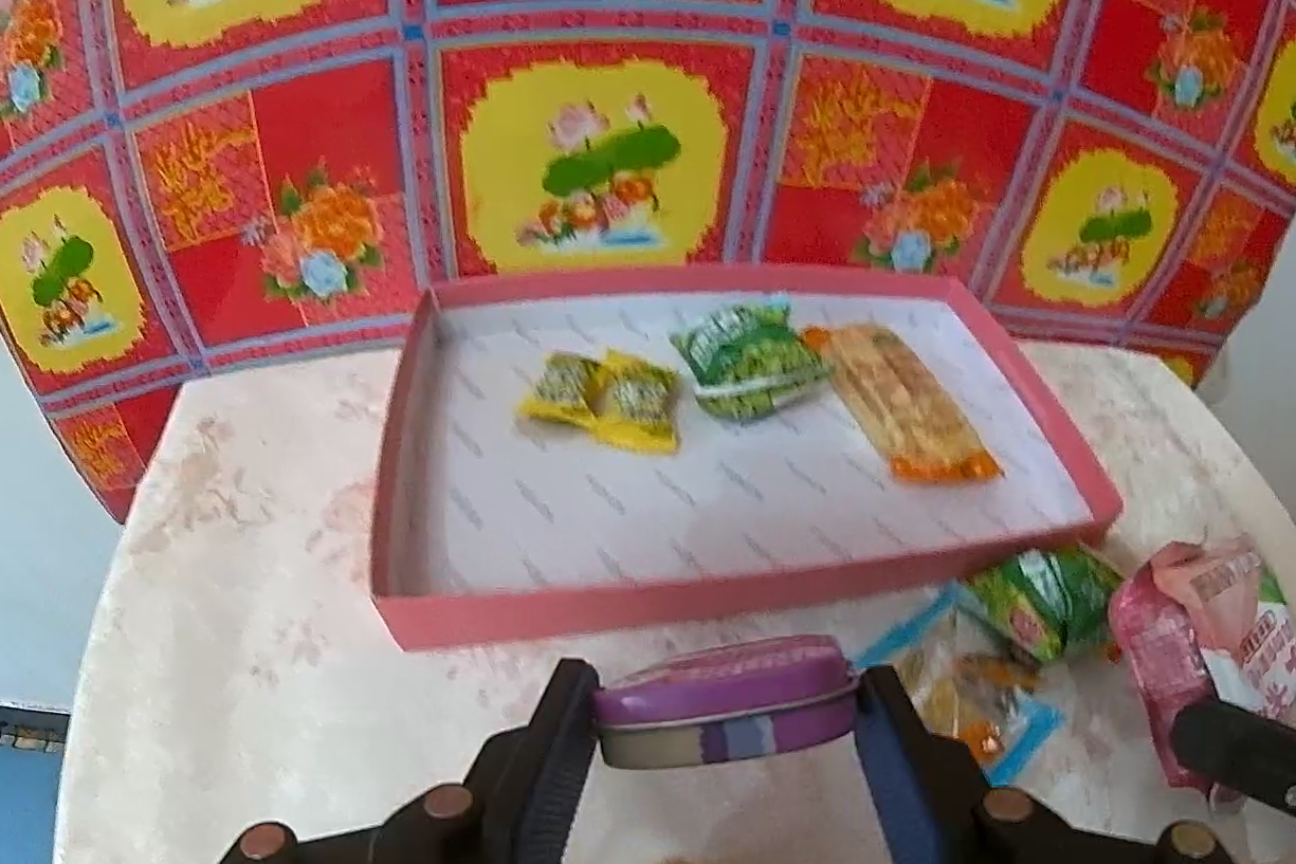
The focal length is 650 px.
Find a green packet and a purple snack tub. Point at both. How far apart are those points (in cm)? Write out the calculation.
Green packet: at (745, 353), depth ≈ 26.4 cm
Purple snack tub: at (762, 697), depth ≈ 10.2 cm
Difference in the image plane ≈ 9.6 cm
Depth difference = 26.4 − 10.2 = 16.2 cm
Distance = √(difference in the image plane² + depth difference²) = √(9.6² + 16.2²) = 18.8 cm
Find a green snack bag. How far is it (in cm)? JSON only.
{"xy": [1044, 602], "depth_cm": 19.9}
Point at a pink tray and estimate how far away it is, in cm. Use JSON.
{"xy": [510, 526], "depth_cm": 22.5}
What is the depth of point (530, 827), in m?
0.07
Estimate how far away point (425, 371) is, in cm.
26.0
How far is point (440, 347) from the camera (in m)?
0.28
